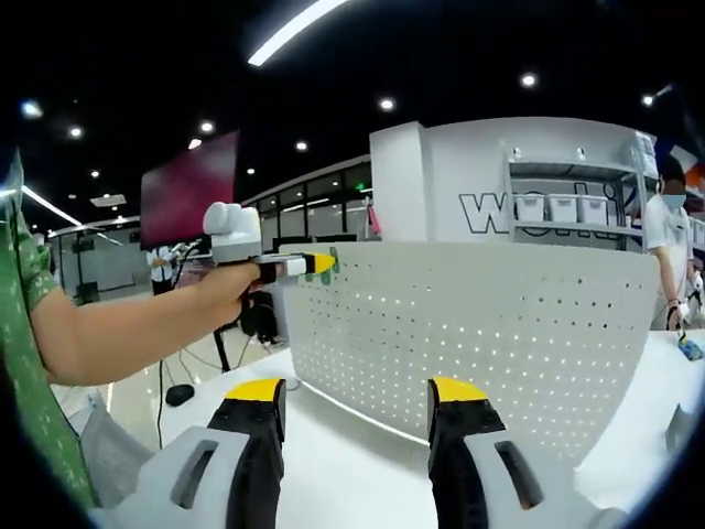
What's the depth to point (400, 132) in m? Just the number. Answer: 2.46
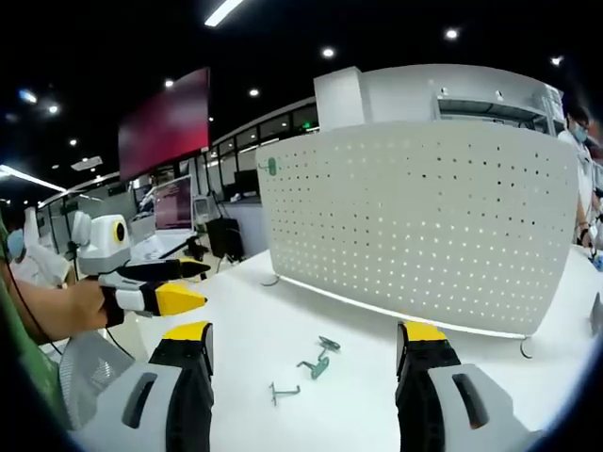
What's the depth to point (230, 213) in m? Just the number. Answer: 2.66
